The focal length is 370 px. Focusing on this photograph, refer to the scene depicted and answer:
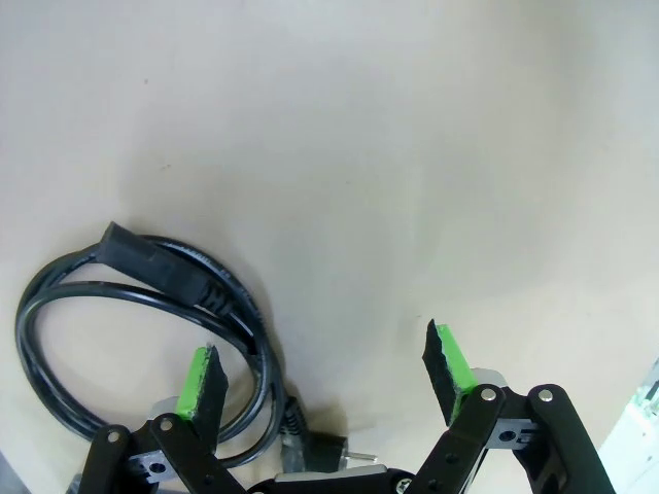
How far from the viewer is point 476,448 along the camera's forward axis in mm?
77

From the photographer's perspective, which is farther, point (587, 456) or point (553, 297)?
point (553, 297)

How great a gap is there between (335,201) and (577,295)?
0.158 m

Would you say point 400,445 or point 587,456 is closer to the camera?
point 587,456

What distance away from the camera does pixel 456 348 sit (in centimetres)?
12.5

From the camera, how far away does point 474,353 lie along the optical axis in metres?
0.195

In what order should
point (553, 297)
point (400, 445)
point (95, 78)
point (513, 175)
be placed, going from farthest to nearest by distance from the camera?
point (400, 445) → point (553, 297) → point (513, 175) → point (95, 78)

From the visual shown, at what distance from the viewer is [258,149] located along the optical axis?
0.143 meters

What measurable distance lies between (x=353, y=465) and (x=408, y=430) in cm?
4.7

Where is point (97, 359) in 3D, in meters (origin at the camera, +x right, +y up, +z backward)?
(-0.130, -0.060, -0.174)

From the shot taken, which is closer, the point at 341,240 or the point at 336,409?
the point at 341,240

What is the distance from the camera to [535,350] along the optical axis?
202 mm

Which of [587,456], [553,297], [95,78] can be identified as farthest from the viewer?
[553,297]

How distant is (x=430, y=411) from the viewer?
0.691 feet

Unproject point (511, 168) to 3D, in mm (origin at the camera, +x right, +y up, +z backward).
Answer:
(84, 39, -156)

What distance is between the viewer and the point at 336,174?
15.0 centimetres

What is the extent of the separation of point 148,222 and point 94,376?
107 mm

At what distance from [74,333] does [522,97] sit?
0.255 meters

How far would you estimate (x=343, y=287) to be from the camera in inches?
6.71

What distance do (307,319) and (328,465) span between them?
87mm

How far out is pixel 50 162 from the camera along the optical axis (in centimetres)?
13.3

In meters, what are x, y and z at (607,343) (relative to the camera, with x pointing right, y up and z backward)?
(0.200, -0.066, -0.212)

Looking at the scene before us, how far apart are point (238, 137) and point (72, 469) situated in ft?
0.963
